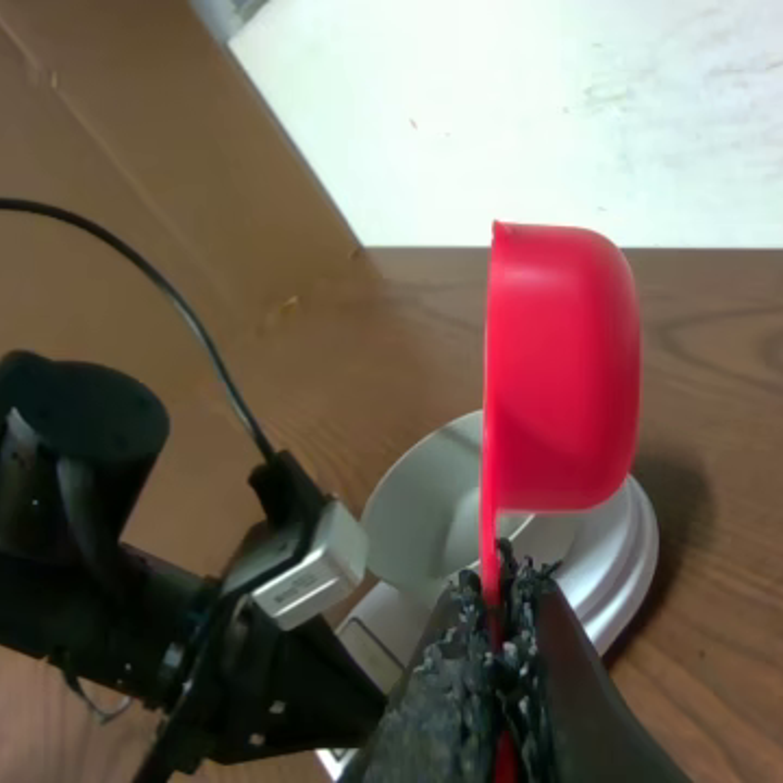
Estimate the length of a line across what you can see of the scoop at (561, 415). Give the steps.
Real size ≈ 2.2 cm
Edge pixels: (484, 413), (636, 418)
Size in pixels = √((636 - 484)² + (418 - 413)²) = 152 px
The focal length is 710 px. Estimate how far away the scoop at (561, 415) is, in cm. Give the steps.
Depth = focal length × real size / size in pixels = 710 × 2.2 / 152 = 10.3 cm
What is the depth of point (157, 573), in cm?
31.1
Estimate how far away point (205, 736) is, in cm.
29.4
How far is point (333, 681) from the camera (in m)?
0.32
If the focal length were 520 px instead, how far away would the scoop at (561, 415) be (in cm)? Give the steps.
Depth = focal length × real size / size in pixels = 520 × 2.2 / 152 = 7.5 cm
